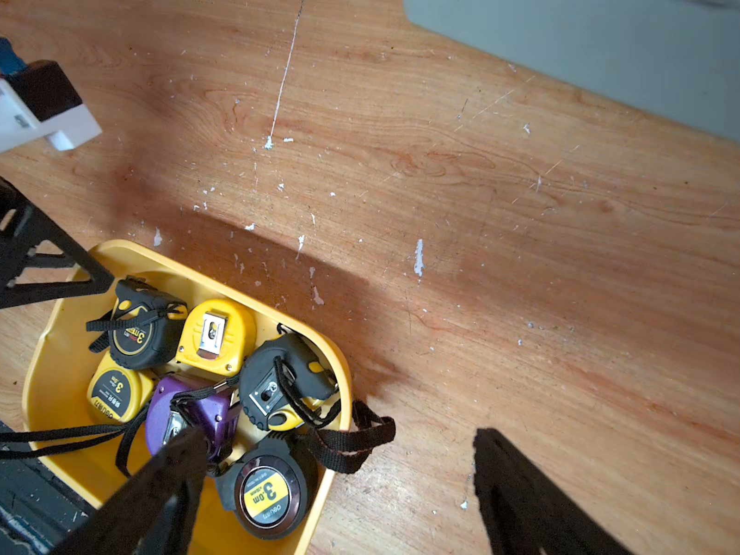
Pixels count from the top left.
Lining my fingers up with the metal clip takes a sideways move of 10 cm to the left.
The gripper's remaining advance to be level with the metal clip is 13 cm.
